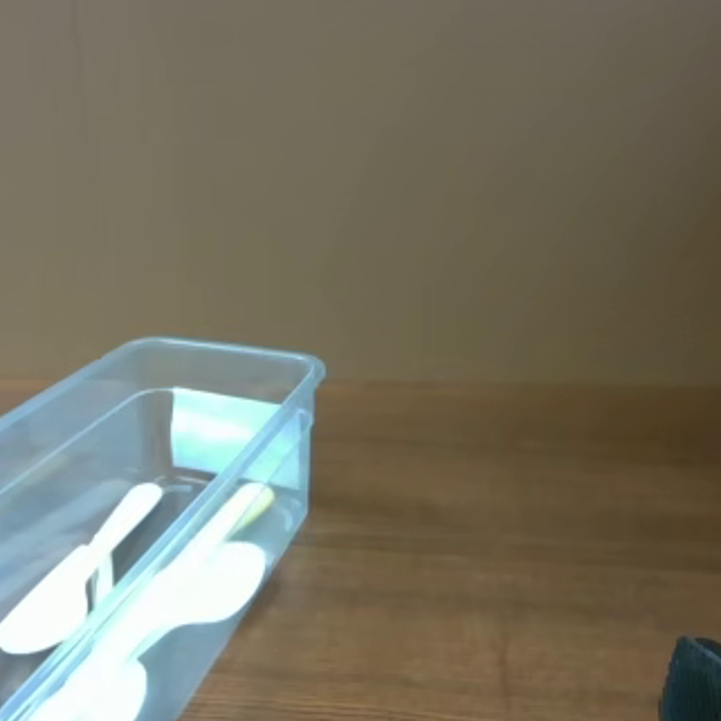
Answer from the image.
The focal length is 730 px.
fingertip plane to the container at [178, 416] ... 34.8 cm
L/R offset to the container at [178, 416] ... 8.6 cm left
